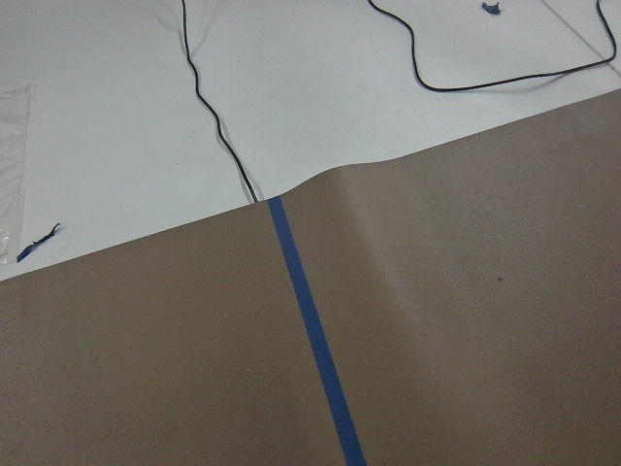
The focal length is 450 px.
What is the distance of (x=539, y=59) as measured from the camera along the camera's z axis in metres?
0.534

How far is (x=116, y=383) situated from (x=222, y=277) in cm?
9.3

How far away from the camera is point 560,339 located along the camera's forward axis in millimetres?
262

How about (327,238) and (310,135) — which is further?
(310,135)

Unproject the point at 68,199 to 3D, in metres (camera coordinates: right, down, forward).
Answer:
(-0.274, -0.041, 0.510)

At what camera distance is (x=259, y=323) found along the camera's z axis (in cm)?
29.2

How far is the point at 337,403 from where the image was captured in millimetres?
260

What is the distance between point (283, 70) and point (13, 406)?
1.516 ft

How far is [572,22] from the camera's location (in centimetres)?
56.0

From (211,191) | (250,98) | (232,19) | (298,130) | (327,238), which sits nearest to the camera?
(327,238)

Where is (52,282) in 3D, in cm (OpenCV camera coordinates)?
(-18.8, 3.5, 32.9)

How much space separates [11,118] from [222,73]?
11.27 inches

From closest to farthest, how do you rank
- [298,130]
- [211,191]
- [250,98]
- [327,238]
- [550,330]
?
[550,330], [327,238], [211,191], [298,130], [250,98]

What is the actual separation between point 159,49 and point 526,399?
24.40 inches

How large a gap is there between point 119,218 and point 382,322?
1.093 feet

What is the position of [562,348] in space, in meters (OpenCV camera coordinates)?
(0.145, 0.065, 0.260)

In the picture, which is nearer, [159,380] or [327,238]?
[159,380]

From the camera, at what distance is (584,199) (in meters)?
0.308

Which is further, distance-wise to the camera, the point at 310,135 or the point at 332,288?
the point at 310,135

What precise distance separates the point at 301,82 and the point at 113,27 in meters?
0.330

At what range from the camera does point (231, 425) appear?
0.860ft

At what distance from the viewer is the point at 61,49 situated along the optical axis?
2.172 ft

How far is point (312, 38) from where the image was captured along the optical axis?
1.991 ft
